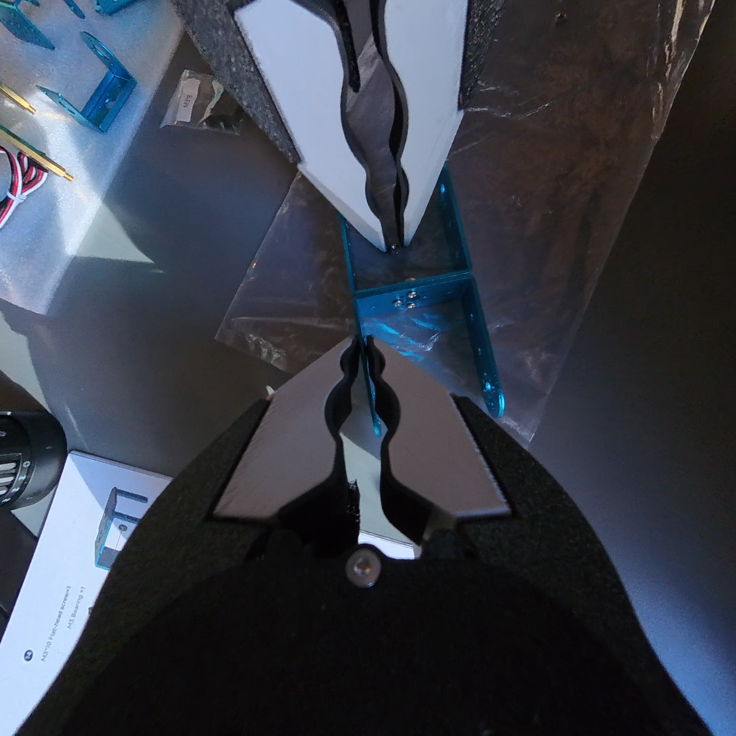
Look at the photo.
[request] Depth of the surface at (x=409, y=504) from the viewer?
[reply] Approximately 7.0 centimetres.
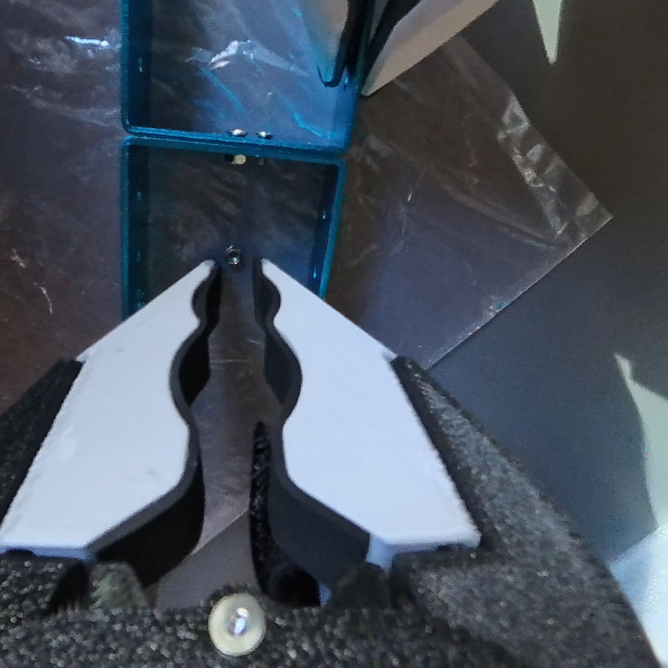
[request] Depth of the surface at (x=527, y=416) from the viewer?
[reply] Approximately 19.1 centimetres.
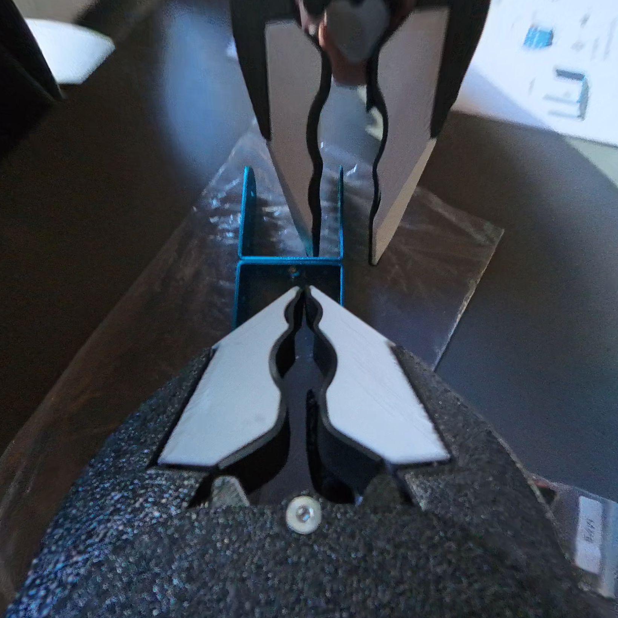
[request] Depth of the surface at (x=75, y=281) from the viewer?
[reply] Approximately 18.7 centimetres.
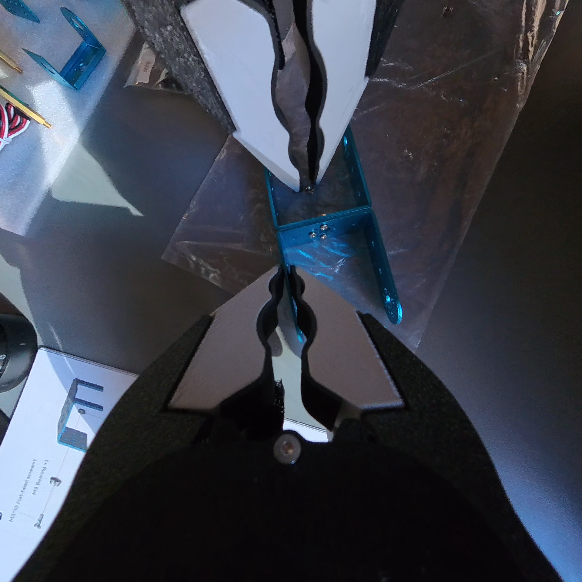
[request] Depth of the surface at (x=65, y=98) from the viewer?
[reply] Approximately 20.4 centimetres.
